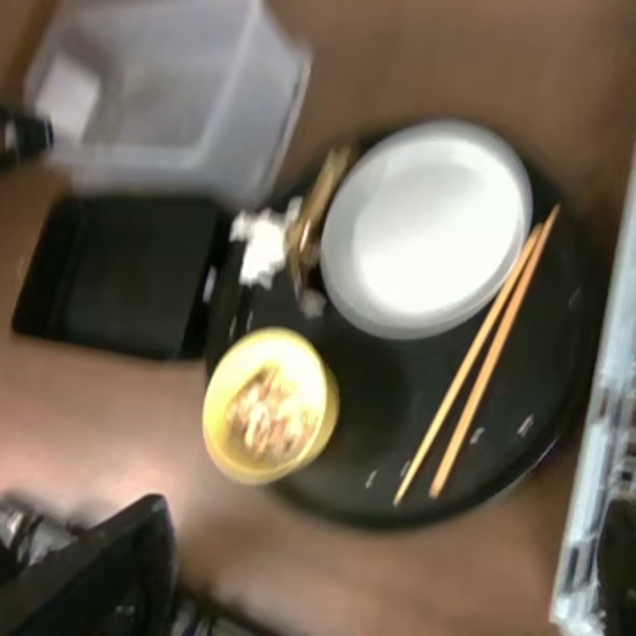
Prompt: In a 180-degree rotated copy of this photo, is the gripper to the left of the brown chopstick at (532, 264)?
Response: no

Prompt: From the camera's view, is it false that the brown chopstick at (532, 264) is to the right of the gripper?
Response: no

